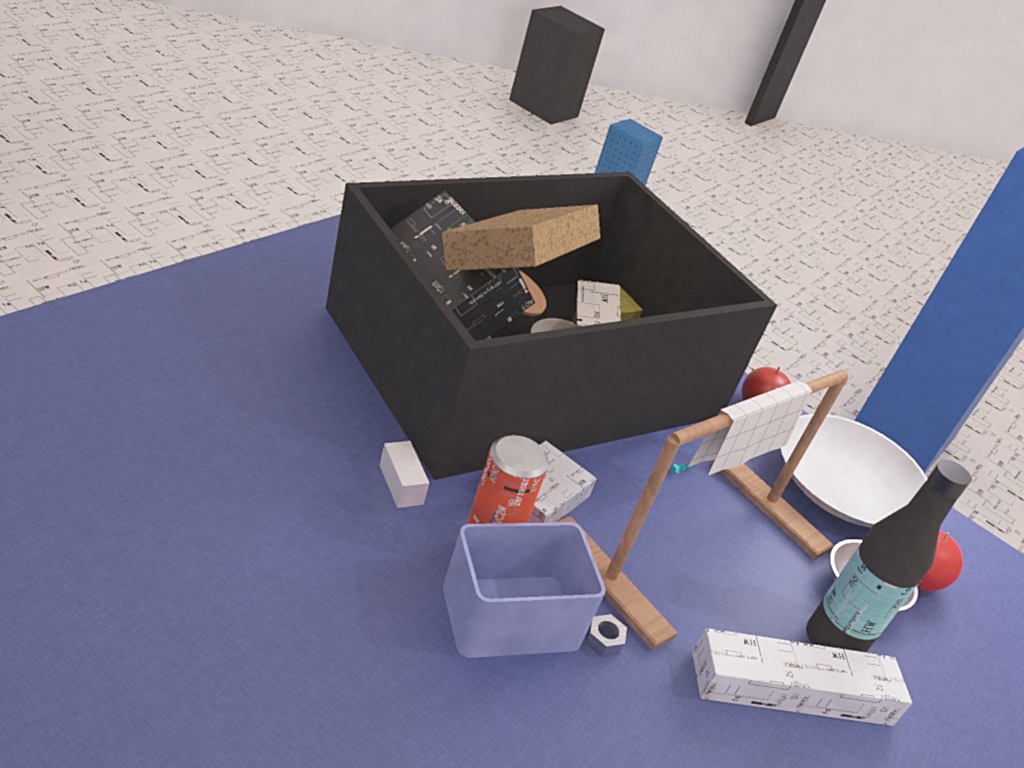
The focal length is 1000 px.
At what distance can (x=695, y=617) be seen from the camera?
3.136 ft

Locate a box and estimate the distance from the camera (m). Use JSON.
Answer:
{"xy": [520, 238], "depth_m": 0.962}

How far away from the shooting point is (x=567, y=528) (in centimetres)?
90.5

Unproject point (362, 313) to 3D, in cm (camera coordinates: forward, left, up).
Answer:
(110.6, 16.6, 7.8)

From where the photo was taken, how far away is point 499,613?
82.4cm

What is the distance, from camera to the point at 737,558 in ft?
3.393

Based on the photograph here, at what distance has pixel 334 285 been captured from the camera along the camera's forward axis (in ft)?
3.814

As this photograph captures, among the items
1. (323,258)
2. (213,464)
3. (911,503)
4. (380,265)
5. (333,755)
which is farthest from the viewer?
(323,258)

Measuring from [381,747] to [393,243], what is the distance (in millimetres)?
494

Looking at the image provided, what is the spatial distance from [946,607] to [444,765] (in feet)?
1.928

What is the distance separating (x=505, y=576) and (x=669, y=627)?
159 mm

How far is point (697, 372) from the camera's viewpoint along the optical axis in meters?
1.128

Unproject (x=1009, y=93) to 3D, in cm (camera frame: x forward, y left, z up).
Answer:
(403.7, -201.5, 117.7)

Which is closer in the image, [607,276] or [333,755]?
[333,755]

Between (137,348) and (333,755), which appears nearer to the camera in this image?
(333,755)

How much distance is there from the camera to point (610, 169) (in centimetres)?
265.5

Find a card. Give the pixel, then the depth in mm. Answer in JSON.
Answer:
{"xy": [597, 303], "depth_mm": 1247}

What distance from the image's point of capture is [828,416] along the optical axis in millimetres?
1213

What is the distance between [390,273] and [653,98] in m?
3.010
